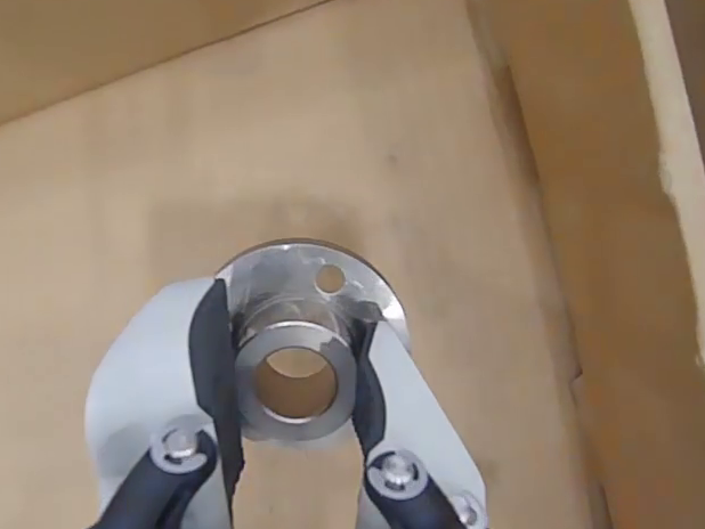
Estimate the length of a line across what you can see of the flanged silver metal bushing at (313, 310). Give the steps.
Physical span ≈ 4.9 cm
Edge pixels: (303, 241), (333, 432)
Apparent span = sqrt((333 - 303)^2 + (432 - 241)^2) = 193 px
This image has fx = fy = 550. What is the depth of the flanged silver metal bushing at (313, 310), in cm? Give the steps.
Distance = focal length * physical span / apparent span = 550 * 4.9 / 193 = 14.0 cm
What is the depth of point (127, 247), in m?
0.18
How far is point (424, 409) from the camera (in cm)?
10.4
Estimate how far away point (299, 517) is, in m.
0.19
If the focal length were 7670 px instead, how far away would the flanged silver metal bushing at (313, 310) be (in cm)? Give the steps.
Distance = focal length * physical span / apparent span = 7670 * 4.9 / 193 = 194.7 cm
